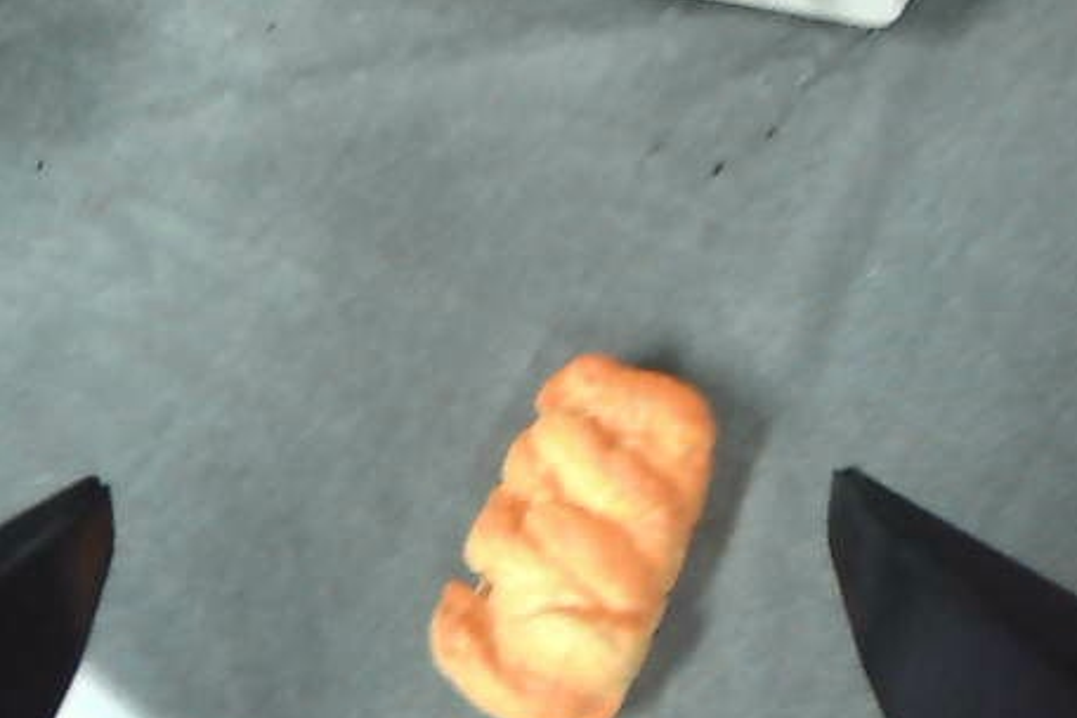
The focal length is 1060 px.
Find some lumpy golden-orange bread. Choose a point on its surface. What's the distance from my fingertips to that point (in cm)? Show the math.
Where the fingertips would meet: pixel (478, 507), depth ≈ 12.3 cm
Lumpy golden-orange bread: pixel (579, 537), depth ≈ 29.7 cm
Forward = object depth - fingertip depth = 29.7 - 12.3 = 17.4 cm
Right of the fingertips ≈ 3.0 cm
Down from the fingertips ≈ 5.0 cm
Straight-line distance = √(forward² + right² + down²) = √(17.4² + 3.0² + 5.0²) = 18.4 cm
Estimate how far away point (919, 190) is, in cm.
34.2
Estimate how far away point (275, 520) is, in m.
0.371
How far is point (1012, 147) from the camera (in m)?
0.337
